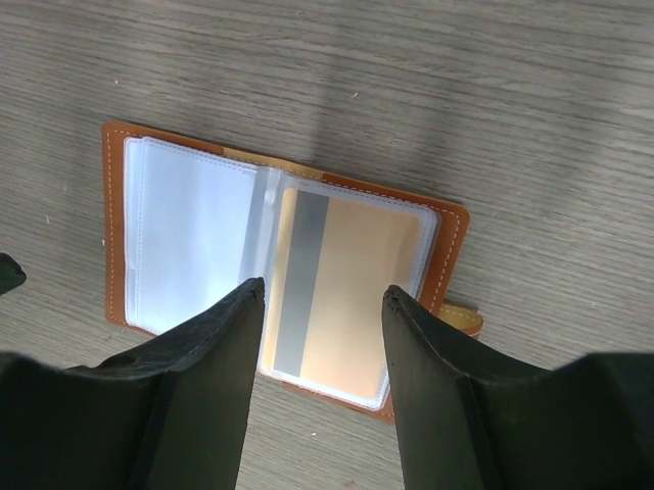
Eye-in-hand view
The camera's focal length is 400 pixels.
### Next: the point at (x=330, y=206) or the point at (x=133, y=300), which is closer to the camera?
It looks like the point at (x=330, y=206) is nearer.

### Can you measure the point at (x=330, y=206) to the point at (x=159, y=253)? Roughly is fine.
Looks like 8 cm.

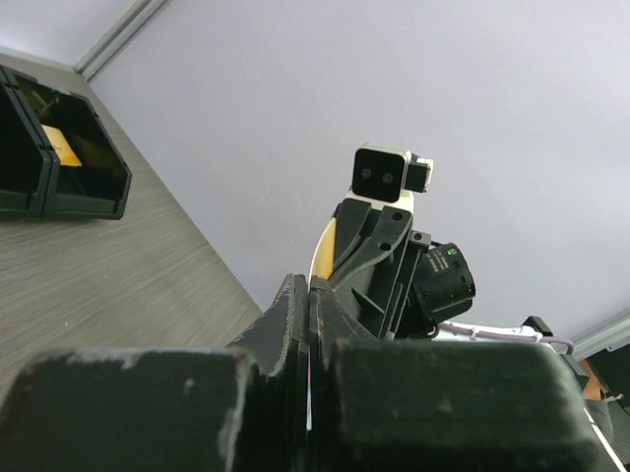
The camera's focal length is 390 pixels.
### Next: the point at (x=368, y=189) or the point at (x=71, y=107), which is closer to the camera?
It looks like the point at (x=368, y=189) is nearer.

### Can you measure the point at (x=27, y=186) to the point at (x=230, y=235)? Roughly is fine.
Looks like 41 cm.

